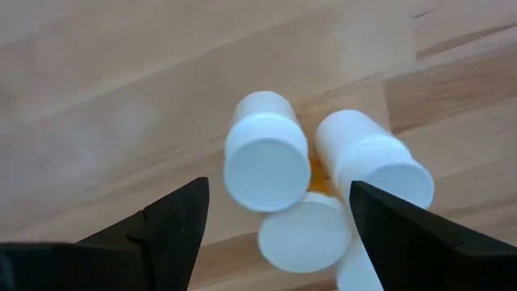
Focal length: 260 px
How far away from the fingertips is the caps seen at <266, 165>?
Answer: 0.015 metres
